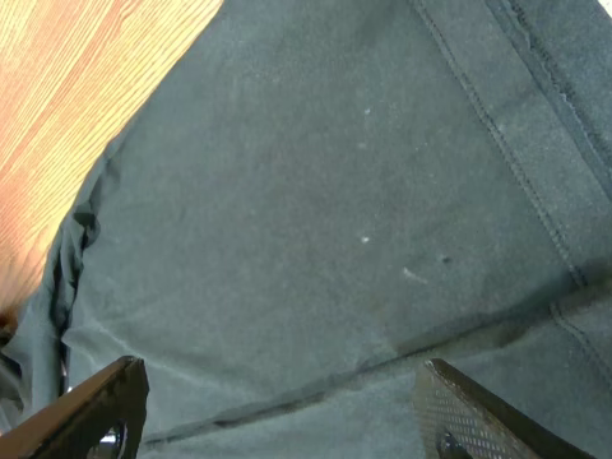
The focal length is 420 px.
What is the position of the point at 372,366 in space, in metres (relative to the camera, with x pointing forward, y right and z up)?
(0.226, 0.036, -0.074)

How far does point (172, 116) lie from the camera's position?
28.3 centimetres

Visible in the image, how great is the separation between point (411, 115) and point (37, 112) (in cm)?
36.3

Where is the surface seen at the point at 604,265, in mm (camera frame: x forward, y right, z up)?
(168, 116, -14)

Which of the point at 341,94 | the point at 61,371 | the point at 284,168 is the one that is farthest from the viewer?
the point at 61,371

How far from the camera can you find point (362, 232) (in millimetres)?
219

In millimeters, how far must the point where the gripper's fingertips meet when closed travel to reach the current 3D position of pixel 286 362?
169

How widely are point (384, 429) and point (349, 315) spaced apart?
6.4cm

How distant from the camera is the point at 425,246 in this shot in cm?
20.4

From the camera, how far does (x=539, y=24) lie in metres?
0.169

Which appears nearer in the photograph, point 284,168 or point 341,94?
point 341,94

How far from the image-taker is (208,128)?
10.50 inches

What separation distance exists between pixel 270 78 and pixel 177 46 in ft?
0.273

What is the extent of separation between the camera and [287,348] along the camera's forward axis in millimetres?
255

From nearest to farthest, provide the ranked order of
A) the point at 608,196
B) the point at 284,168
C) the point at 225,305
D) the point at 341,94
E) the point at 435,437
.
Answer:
the point at 435,437, the point at 608,196, the point at 341,94, the point at 284,168, the point at 225,305

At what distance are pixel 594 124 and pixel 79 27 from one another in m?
0.364

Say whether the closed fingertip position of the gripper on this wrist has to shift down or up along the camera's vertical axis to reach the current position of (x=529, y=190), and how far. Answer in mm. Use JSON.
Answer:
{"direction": "up", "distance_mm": 51}

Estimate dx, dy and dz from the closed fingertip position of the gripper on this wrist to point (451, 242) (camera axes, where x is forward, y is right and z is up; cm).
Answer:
(10.2, 7.4, 2.8)

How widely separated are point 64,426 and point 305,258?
0.184 m

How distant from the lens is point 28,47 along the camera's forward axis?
376 mm

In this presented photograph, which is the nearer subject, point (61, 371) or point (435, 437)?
point (435, 437)

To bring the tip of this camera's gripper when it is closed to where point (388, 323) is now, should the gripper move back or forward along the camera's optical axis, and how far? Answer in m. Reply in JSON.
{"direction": "forward", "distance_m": 0.124}

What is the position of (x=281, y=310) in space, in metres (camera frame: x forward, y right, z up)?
(0.254, -0.016, -0.050)

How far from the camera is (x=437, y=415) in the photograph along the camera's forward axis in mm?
84

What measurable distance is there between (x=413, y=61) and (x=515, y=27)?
0.138 ft

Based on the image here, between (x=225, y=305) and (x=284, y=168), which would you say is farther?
(x=225, y=305)

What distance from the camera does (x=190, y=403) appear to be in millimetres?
311
